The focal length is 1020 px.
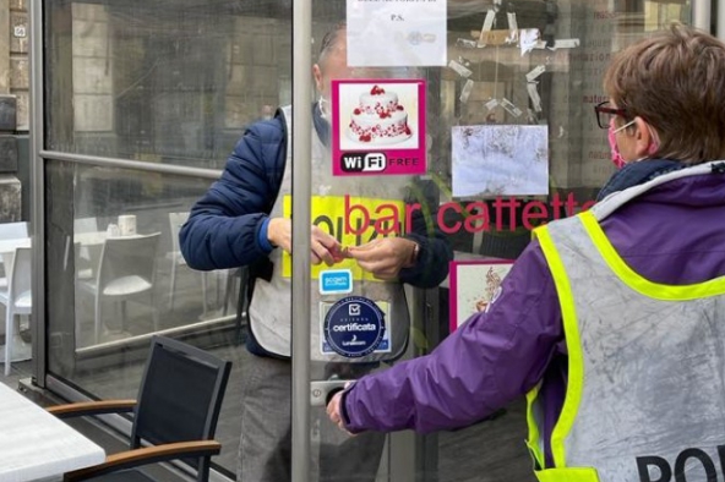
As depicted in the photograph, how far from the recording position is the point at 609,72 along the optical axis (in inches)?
68.8

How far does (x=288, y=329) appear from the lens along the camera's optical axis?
9.12ft

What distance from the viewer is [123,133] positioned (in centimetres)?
508

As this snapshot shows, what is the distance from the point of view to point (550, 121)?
2.48 m

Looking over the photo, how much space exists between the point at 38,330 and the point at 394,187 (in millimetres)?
4123

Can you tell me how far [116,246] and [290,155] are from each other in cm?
289

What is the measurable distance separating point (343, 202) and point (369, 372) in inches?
16.9

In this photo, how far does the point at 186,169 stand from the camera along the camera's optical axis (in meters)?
4.50

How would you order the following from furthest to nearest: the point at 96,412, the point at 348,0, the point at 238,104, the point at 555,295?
the point at 238,104, the point at 96,412, the point at 348,0, the point at 555,295

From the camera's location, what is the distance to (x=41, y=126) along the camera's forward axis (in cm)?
588

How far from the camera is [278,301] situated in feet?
9.20

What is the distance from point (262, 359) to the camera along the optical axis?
9.42 feet

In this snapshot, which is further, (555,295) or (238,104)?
(238,104)

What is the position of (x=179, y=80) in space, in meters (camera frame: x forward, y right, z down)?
(4.62, -0.83, -0.73)

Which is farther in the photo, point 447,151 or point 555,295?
point 447,151

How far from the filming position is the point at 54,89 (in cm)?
580

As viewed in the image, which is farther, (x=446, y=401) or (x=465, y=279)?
(x=465, y=279)

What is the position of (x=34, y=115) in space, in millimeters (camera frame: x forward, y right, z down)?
(5888, -1902, -729)

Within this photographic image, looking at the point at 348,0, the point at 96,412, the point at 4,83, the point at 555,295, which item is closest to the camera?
the point at 555,295

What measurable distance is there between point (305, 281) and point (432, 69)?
1.92 feet

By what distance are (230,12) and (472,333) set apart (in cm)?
291

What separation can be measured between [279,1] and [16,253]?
10.9 feet

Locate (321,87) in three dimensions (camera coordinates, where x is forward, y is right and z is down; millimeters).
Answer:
(2382, -96, -360)
